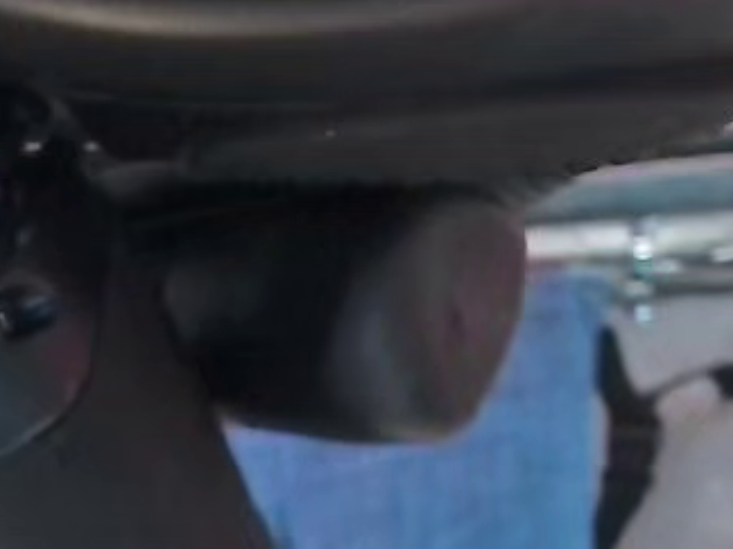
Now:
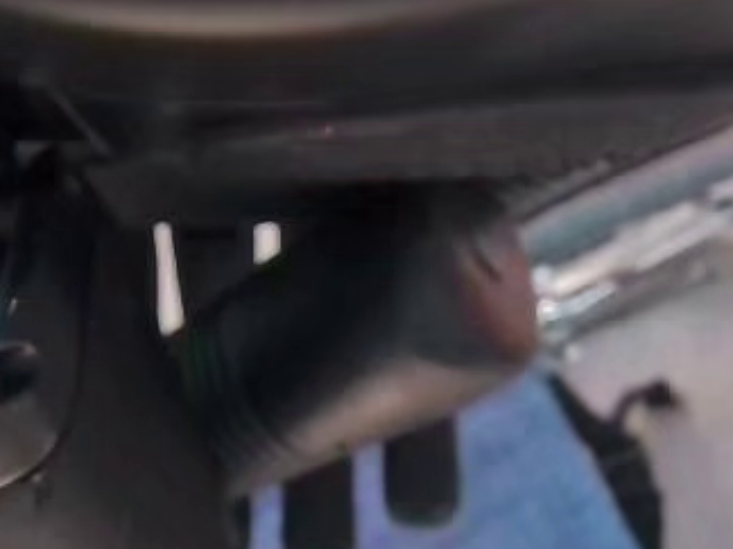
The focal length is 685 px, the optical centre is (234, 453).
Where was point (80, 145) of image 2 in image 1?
on the gripper
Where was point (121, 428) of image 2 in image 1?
on the gripper
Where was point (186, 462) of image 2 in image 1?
on the gripper
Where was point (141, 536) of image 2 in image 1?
on the gripper
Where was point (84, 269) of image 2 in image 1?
on the gripper
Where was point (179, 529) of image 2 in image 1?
on the gripper
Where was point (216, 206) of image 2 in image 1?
on the gripper
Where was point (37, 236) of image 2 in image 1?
on the gripper
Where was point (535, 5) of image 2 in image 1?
on the gripper
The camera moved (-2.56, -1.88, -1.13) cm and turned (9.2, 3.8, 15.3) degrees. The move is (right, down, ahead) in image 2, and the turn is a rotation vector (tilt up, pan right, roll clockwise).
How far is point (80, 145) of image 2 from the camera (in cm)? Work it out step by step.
Same point in image 1: it moves with the camera, so can't triangulate
Depth ≈ 5.5 cm
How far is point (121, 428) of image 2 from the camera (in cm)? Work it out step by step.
Same point in image 1: it moves with the camera, so can't triangulate
Depth ≈ 6.0 cm
